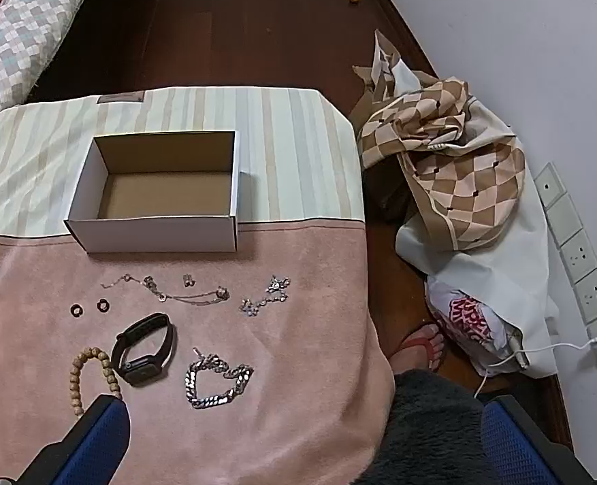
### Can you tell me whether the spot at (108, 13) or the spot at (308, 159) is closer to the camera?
spot at (308, 159)

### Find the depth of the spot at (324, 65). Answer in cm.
139.2

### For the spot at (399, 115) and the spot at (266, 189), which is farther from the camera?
spot at (399, 115)

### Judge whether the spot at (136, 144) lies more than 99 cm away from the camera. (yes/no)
no

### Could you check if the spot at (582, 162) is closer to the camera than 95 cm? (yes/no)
yes

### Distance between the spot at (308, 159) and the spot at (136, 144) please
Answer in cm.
21.9

